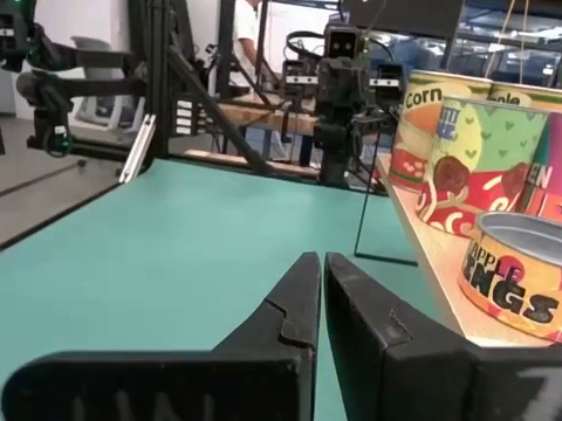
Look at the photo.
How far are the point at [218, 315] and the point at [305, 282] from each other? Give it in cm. 33.0 centimeters
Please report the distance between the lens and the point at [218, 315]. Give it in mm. 393 millimeters
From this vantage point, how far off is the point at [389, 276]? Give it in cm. 51.7 centimeters
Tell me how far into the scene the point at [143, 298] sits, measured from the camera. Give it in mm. 405 millimeters
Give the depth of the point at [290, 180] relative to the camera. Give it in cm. 85.9 centimeters
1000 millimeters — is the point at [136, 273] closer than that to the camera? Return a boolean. True
